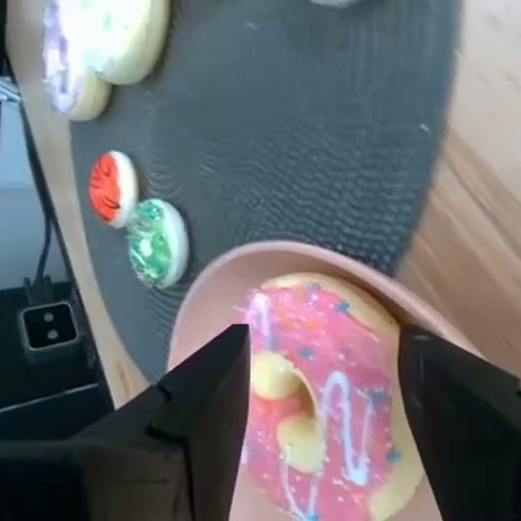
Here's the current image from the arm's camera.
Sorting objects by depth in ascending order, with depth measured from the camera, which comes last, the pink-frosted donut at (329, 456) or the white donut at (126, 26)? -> the white donut
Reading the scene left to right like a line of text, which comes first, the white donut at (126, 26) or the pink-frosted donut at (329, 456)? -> the white donut
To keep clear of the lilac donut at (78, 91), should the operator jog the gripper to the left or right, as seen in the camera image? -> right
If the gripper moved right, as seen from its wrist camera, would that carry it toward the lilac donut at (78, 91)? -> no
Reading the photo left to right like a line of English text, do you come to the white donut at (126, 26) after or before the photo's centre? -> before
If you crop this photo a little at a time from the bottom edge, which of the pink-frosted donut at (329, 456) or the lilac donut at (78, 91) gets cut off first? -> the pink-frosted donut
